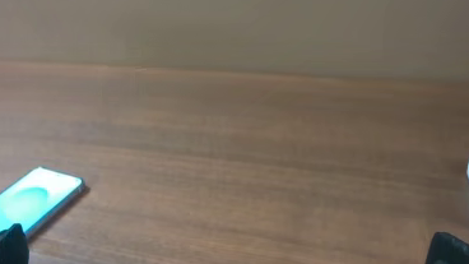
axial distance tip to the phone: 254 mm
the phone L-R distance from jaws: left 178 mm
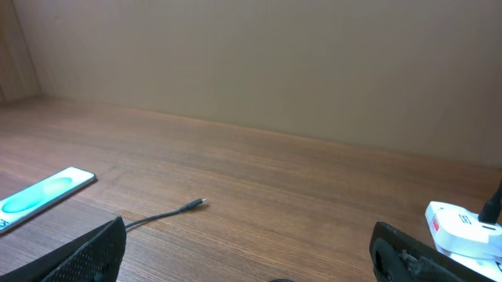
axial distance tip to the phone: 220 mm
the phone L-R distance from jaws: left 323 mm
